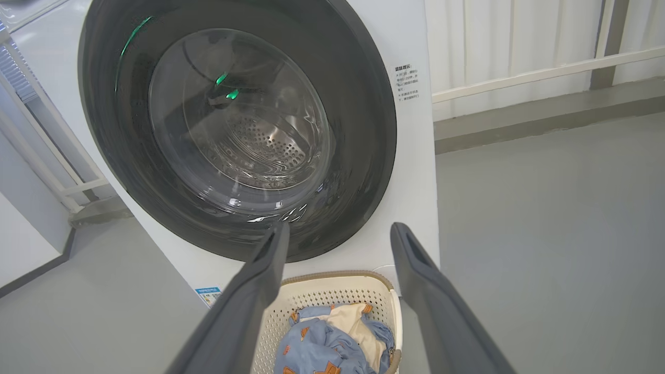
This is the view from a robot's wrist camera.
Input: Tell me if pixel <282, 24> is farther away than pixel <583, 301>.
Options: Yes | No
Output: No
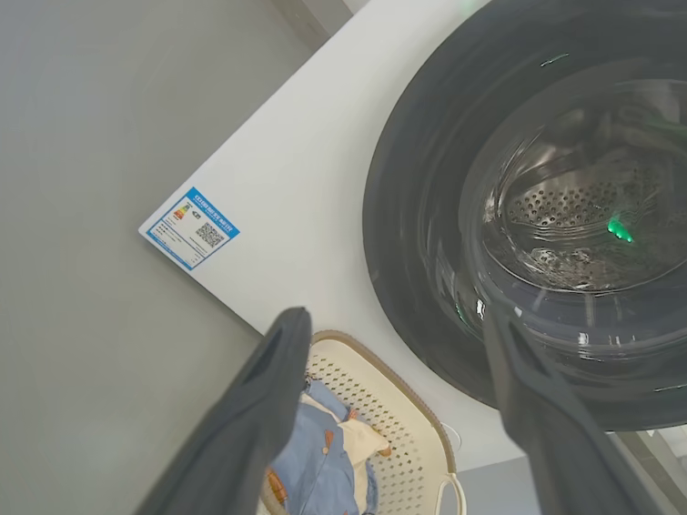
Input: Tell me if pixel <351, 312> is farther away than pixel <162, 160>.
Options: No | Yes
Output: No
